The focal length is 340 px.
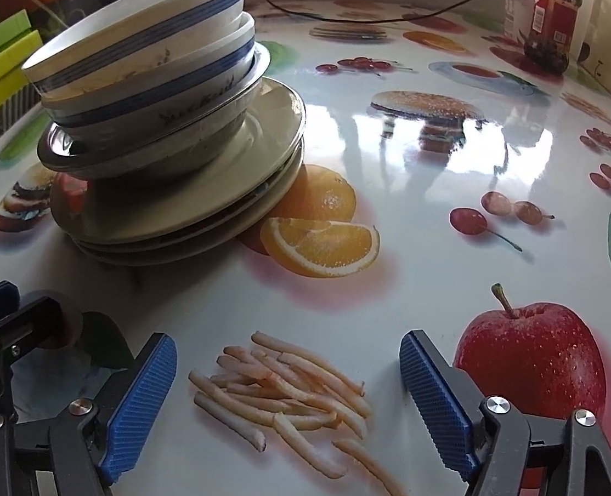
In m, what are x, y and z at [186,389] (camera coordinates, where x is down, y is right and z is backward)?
(0.055, -0.045, -0.117)

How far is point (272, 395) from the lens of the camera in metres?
0.12

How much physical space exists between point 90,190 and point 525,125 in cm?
30.3

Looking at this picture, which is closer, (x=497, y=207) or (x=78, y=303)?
(x=78, y=303)

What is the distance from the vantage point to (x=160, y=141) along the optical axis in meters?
0.12

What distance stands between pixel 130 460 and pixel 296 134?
5.49 inches

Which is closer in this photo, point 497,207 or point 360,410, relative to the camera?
point 360,410

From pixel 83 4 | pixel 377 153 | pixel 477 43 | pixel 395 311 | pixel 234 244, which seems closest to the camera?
pixel 395 311

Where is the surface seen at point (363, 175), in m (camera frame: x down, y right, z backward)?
(-0.040, 0.032, -0.182)

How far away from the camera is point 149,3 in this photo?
145mm

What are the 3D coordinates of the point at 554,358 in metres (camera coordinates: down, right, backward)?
(0.048, 0.109, -0.111)

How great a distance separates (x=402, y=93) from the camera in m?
0.24

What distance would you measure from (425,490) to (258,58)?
0.636 ft

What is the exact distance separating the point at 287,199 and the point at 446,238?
8.3 centimetres

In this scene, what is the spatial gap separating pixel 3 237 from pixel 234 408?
0.22 metres

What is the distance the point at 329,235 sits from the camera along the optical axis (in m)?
0.16

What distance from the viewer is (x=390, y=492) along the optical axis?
9.0cm

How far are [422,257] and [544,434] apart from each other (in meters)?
0.10

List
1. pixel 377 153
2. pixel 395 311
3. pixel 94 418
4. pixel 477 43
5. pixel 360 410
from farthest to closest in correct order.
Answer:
1. pixel 477 43
2. pixel 377 153
3. pixel 395 311
4. pixel 360 410
5. pixel 94 418

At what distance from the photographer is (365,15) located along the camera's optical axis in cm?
40.7

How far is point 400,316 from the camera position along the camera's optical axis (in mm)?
131

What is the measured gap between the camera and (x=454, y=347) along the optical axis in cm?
12.1

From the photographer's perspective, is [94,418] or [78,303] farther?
[78,303]
